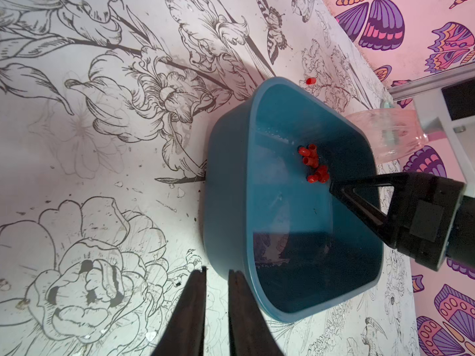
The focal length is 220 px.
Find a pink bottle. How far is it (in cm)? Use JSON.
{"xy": [391, 128], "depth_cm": 32.6}
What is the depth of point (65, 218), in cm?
13.2
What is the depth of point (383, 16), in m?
0.478
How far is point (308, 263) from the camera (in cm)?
26.5
